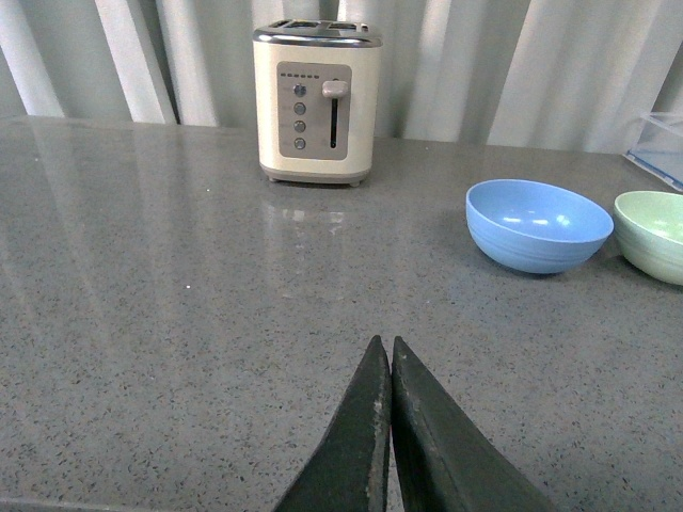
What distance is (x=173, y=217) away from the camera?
477 millimetres

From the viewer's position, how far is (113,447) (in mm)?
237

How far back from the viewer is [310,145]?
20.31 inches

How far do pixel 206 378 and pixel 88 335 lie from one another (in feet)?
0.340

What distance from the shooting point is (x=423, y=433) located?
70mm

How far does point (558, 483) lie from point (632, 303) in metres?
0.219

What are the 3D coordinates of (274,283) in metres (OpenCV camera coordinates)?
(-0.059, 0.018, 0.378)

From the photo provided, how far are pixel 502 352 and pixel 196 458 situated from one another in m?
0.219

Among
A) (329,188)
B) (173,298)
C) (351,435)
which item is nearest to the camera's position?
(351,435)

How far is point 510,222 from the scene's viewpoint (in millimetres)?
467

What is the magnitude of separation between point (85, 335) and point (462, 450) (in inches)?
12.67

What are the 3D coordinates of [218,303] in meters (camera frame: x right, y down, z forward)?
(-0.101, 0.034, 0.349)

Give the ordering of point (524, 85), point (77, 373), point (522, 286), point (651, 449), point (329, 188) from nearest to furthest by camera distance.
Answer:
point (651, 449) < point (77, 373) < point (522, 286) < point (329, 188) < point (524, 85)

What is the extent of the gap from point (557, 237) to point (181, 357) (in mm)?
376

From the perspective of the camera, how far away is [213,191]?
542mm

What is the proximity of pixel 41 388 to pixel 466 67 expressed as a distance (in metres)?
0.717

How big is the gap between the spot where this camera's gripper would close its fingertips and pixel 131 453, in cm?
20.1

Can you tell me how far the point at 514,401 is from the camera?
27.7cm

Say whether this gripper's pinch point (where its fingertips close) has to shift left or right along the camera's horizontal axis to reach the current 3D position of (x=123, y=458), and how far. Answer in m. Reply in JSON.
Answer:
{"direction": "left", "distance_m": 0.129}

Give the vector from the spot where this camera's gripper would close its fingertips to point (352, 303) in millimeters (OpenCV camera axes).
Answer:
(1, 13, 256)

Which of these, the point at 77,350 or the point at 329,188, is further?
the point at 329,188

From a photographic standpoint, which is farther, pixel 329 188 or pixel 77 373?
pixel 329 188

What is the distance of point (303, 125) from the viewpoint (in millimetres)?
499

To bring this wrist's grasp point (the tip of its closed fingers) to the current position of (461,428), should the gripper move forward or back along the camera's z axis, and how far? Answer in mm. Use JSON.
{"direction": "back", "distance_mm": 32}

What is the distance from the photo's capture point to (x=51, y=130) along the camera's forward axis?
738 millimetres

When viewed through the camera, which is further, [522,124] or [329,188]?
[522,124]

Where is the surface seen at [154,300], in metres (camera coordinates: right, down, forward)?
(-0.154, 0.031, 0.350)
